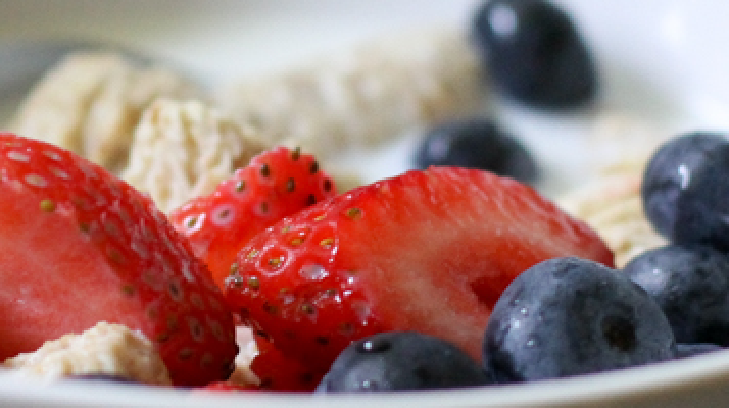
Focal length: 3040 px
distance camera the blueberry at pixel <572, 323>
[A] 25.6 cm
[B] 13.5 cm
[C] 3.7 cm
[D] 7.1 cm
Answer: [A] 25.6 cm
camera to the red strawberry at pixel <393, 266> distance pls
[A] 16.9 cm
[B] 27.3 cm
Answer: [B] 27.3 cm
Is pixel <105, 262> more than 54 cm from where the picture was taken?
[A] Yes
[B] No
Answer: [B] No
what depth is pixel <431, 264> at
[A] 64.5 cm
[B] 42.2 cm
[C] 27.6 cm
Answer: [C] 27.6 cm
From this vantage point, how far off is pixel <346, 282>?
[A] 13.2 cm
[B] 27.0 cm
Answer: [B] 27.0 cm
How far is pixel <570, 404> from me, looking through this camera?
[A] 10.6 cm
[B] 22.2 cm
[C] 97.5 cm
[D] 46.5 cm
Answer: [B] 22.2 cm
